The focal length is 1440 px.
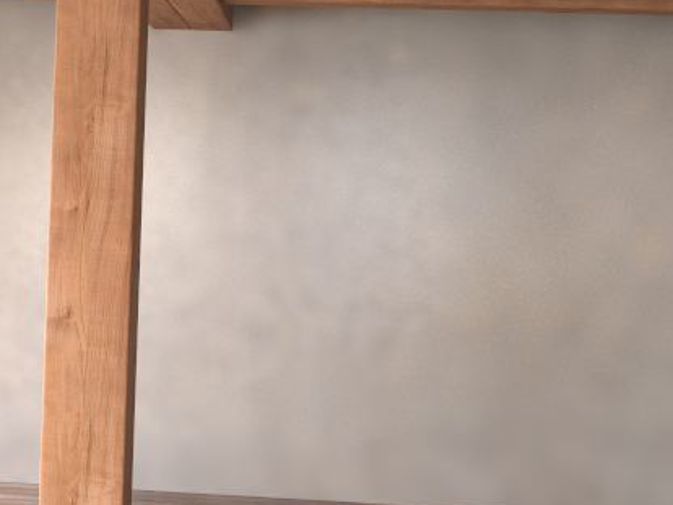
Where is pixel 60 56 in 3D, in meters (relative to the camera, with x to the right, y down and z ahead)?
(-0.94, -0.67, 4.83)

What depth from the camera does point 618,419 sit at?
975cm

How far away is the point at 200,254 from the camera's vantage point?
31.4 ft

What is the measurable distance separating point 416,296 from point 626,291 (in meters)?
1.34

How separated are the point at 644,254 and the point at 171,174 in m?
3.11

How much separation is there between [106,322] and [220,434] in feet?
16.0

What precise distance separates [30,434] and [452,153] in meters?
3.38

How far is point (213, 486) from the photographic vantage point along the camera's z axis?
9.70 m

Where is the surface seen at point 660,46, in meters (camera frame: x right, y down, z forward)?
(2.08, -1.34, 9.58)

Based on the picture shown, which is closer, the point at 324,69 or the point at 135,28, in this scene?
the point at 135,28

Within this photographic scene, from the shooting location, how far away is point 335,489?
9728mm

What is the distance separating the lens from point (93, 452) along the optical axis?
4939mm

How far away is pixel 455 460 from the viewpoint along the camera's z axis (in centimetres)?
974

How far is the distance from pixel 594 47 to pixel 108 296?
547 cm

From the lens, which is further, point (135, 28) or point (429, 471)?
point (429, 471)

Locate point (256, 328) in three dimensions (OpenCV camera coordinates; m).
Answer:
(-0.54, 0.51, 9.63)

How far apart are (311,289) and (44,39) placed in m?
2.44

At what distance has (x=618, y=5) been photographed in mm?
7806

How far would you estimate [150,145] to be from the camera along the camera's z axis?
9519 mm

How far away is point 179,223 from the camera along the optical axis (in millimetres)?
9559

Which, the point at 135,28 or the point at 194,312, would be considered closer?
the point at 135,28
